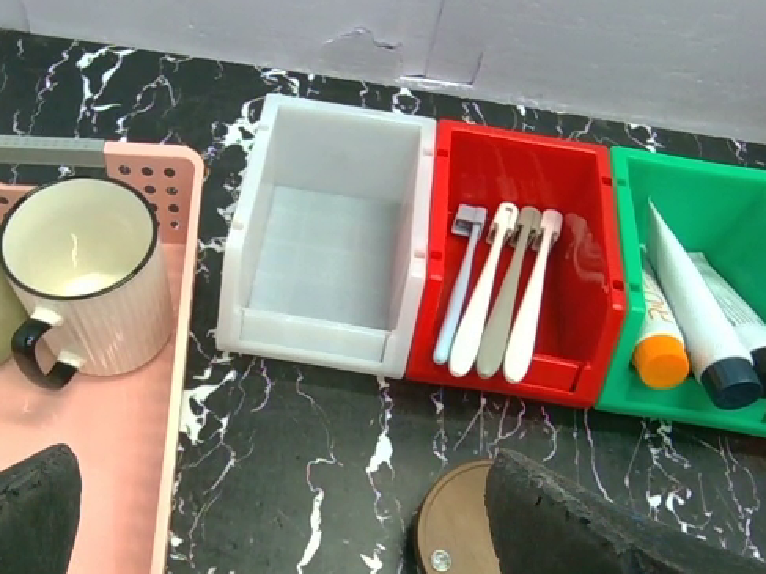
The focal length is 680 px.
Compute the real length of the white mug at 81,244. I need it in meters. Leave out the unit.
=> 0.117
Is the white bin at 331,224 small enough across to fit a 0.3 meters opening?
=> yes
Does the white mug at 81,244 measure wider than 0.039 meters across?
=> yes
Roughly how far is the tube at 719,357 from the white mug at 81,244 in the actual scene in meters? Leave out the unit.
=> 0.383
